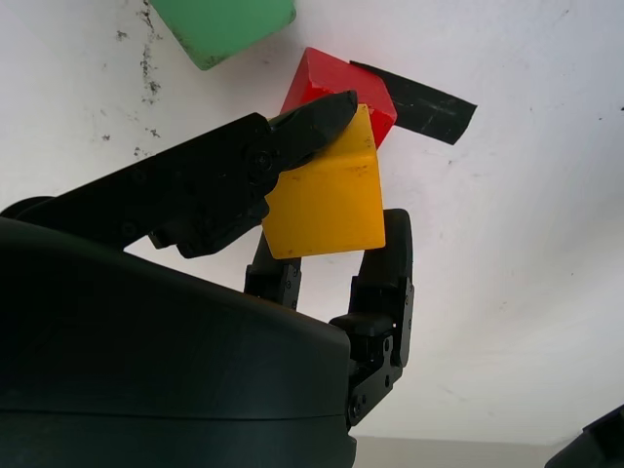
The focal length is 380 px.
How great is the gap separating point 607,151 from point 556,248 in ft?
0.340

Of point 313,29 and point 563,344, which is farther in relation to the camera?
point 563,344

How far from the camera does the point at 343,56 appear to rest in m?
0.208

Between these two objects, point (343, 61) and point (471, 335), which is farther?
point (471, 335)

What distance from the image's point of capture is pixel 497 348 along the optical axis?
48.1cm

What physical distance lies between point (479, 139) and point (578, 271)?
21.3 centimetres

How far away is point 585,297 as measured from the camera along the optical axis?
408mm

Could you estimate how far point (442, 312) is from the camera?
1.337ft

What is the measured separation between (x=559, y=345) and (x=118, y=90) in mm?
549

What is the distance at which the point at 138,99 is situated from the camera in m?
0.216

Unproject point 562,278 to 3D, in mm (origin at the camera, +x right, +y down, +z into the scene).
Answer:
(241, 43, 379)

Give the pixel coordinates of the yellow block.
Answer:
(328, 194)

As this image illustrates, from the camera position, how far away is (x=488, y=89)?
229 mm

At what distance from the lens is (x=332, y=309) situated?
15.10 inches

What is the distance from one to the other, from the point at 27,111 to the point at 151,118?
67mm

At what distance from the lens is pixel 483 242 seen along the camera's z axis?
1.082ft

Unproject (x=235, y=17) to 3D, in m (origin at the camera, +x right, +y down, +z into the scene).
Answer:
(-0.032, -0.084, 0.146)

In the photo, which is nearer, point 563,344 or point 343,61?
point 343,61
